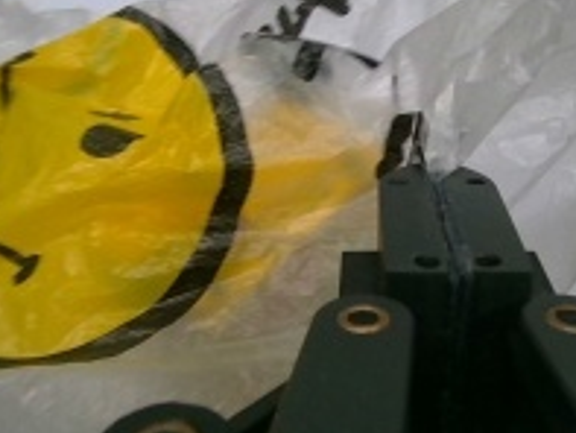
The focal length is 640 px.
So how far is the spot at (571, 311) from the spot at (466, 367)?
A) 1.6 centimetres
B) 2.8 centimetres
A)
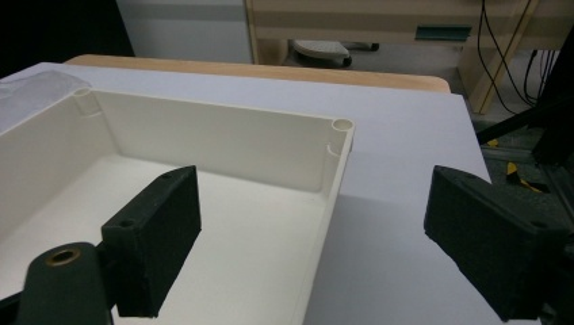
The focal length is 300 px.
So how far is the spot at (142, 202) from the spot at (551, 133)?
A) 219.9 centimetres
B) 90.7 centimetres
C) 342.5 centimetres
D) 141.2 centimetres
D)
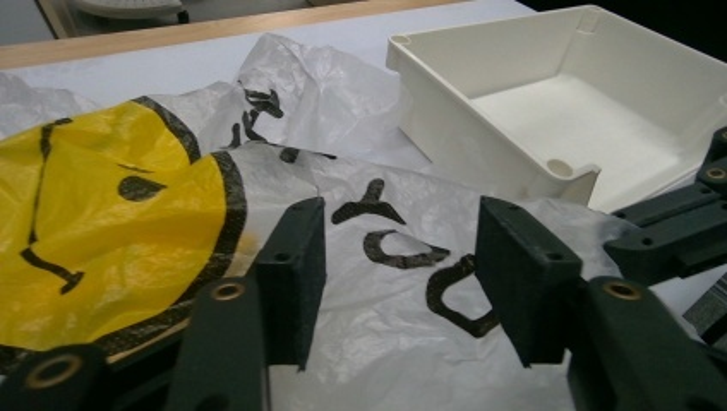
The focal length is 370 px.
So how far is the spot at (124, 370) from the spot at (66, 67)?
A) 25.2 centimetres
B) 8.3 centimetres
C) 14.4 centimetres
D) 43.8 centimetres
D)
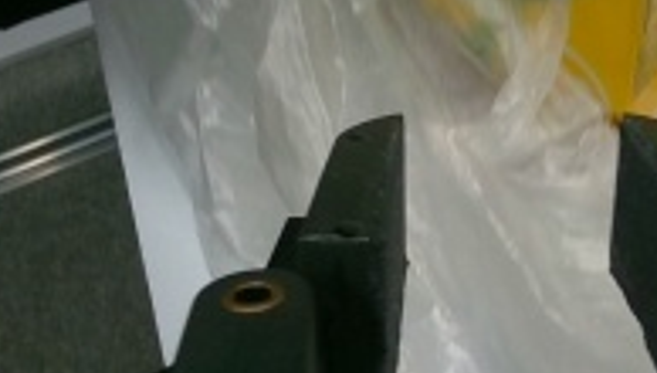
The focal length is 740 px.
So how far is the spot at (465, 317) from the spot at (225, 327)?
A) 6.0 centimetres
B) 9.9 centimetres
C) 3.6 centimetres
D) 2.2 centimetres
B)
